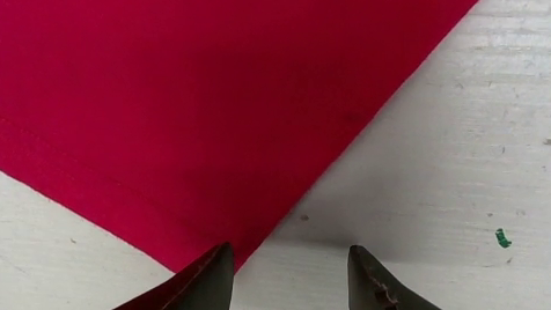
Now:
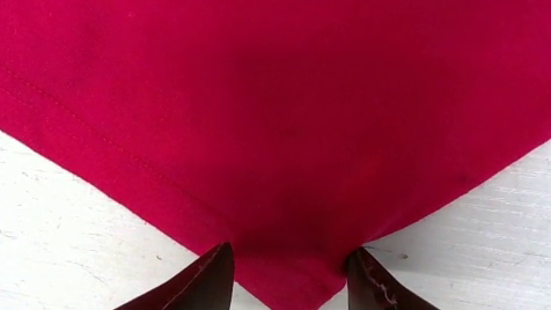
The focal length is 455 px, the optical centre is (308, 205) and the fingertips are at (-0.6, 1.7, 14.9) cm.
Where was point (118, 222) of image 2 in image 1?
[26, 207]
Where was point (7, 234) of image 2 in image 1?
out of view
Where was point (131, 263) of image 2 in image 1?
[47, 249]
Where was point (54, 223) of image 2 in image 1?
out of view
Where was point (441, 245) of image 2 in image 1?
[343, 205]
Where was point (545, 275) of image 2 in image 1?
[443, 226]
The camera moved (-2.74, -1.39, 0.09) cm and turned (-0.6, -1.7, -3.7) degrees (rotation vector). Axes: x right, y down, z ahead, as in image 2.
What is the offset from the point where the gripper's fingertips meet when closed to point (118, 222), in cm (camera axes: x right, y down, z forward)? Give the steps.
Same point in image 1: (26, 207)
Lens distortion: small
Without the rotation = (26, 207) rotated by (0.6, 1.7, 3.7) degrees = (45, 185)
Parallax in x = 45 - 118 = -73 px
Pixels from centre = 45 - 308 = -263 px
Depth = (focal length · move right - pixels from centre · move ahead) / parallax = (455 · (-2.74) - (-263) · 0.09) / (-73) = (-1246.7 - (-23.67)) / (-73) = -1223.03 / (-73) = 16.8 cm
Right of the camera = (x - centre x) · depth / focal length = (118 - 308) · 16.8 / 455 = -7.0 cm
Down from the camera = (y - centre y) · depth / focal length = (222 - 205) · 16.8 / 455 = 0.6 cm
Offset = (right, down, depth) - fingertips = (-7.0, 0.6, 16.8) - (-0.6, 1.7, 14.9) = (-6.4, -1.1, 1.9) cm
If I closed now, would that point be between the fingertips? no
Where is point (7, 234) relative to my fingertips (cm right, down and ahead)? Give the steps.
Same point in image 1: out of view, so can't triangulate
Depth by eye ≈ 18.1 cm
Right of the camera = (x - centre x) · depth / focal length = (7 - 308) · 18.1 / 455 = -12.0 cm
Down from the camera = (y - centre y) · depth / focal length = (234 - 205) · 18.1 / 455 = 1.2 cm
Offset = (right, down, depth) - fingertips = (-12.0, 1.2, 18.1) - (-0.6, 1.7, 14.9) = (-11.4, -0.5, 3.2) cm
If I closed now, would that point be between the fingertips? no
